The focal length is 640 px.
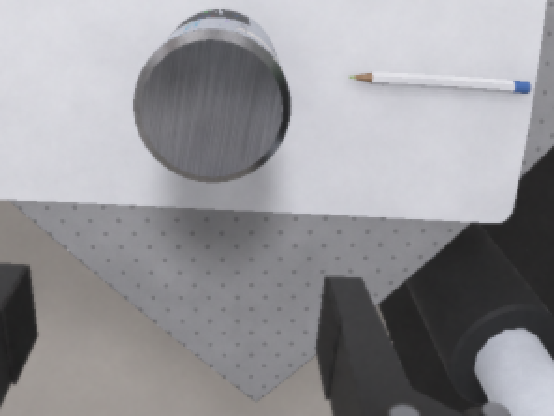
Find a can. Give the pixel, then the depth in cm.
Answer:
(214, 98), 25.8 cm

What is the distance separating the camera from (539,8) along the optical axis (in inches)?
14.54

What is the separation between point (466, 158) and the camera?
40.3 centimetres

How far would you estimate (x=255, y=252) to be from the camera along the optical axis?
421mm

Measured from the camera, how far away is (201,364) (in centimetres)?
121.5

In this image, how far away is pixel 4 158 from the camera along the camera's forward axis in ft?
1.26

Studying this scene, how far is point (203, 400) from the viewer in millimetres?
1248

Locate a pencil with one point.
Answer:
(444, 81)
